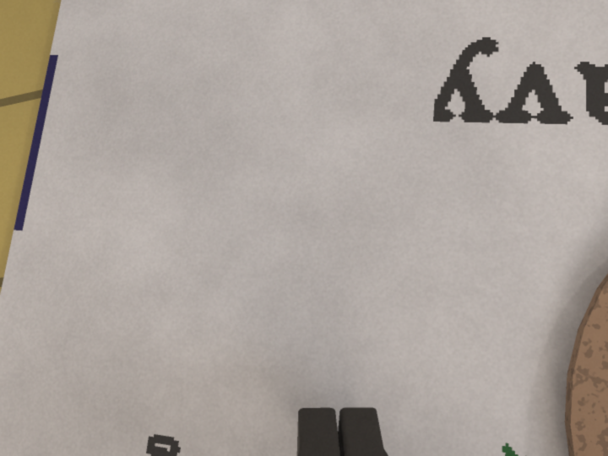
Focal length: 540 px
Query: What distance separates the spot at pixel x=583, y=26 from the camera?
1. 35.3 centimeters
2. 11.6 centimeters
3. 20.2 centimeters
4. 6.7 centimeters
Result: 2
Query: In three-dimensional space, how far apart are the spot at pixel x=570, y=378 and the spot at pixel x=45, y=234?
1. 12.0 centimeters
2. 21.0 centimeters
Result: 1
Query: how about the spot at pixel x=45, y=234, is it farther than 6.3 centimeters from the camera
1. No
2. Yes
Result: 2
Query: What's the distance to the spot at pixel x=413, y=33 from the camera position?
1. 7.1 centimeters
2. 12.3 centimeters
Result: 2
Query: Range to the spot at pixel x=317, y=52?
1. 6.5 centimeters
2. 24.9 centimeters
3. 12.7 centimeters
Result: 3
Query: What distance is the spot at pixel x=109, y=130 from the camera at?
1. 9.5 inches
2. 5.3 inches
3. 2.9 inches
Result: 2
